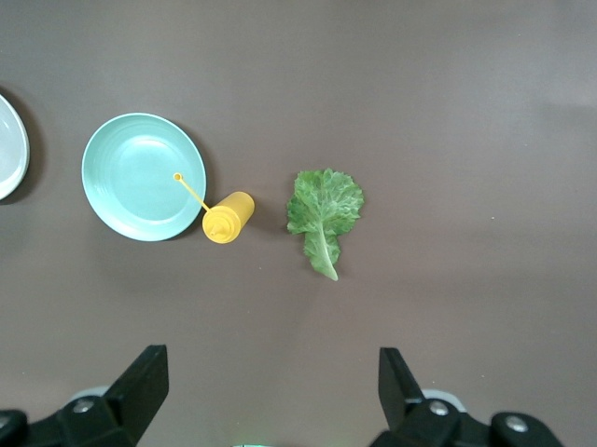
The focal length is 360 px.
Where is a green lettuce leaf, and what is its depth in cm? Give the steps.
Pixel: (324, 205)
Edges: (307, 255), (337, 171)
Apparent size = √((337 − 307)² + (255 − 171)²) = 89 px
Real size ≈ 14.0 cm
Depth = focal length × real size ÷ apparent size = 360 × 14.0 ÷ 89 = 56.6 cm
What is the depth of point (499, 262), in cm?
57.7
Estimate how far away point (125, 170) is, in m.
0.573
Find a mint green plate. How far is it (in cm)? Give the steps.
Pixel: (133, 155)
Edges: (144, 114), (144, 240)
Apparent size = 240 − 114 = 126 px
Real size ≈ 19.7 cm
Depth = focal length × real size ÷ apparent size = 360 × 19.7 ÷ 126 = 56.3 cm
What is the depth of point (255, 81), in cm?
53.9
